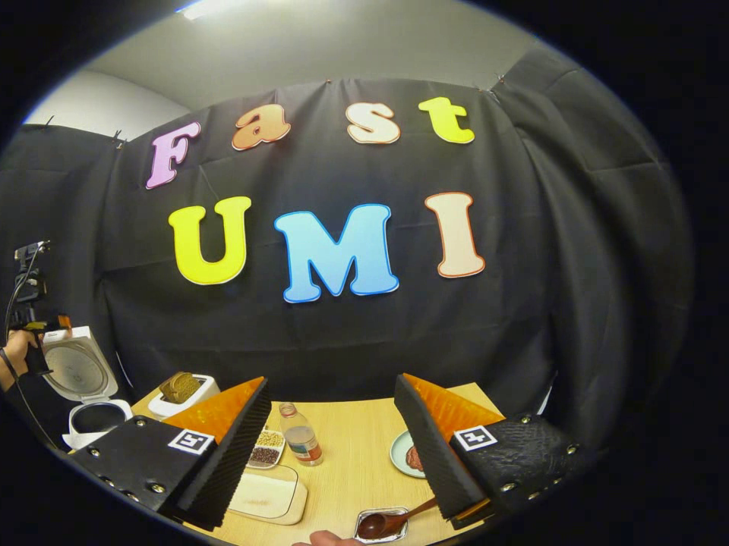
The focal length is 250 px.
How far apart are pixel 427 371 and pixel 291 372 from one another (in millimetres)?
439

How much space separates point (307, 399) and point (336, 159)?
2.953ft

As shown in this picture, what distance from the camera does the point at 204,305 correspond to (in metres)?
0.67

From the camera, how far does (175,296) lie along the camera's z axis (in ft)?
2.12

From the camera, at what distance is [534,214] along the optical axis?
28.02 inches

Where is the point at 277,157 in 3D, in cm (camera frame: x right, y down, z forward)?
(-27.4, -44.1, 69.0)

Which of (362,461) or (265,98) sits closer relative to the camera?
(362,461)

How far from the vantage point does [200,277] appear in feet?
2.15

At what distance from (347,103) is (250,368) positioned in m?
1.14

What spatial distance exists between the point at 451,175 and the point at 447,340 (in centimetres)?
61.1

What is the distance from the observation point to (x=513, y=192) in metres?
0.72

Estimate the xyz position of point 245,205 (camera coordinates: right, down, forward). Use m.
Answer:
(-0.367, -0.245, 0.678)

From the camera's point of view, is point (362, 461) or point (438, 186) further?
point (438, 186)

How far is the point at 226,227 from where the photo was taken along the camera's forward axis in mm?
669

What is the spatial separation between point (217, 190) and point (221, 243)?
212mm

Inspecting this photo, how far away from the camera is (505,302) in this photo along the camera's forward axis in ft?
2.37

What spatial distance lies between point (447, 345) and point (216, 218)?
87.8 cm

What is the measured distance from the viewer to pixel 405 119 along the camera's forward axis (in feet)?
2.40

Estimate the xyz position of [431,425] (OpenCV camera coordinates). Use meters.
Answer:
(0.032, 0.074, 0.083)

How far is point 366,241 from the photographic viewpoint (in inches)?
27.94

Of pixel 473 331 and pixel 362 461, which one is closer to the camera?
pixel 362 461
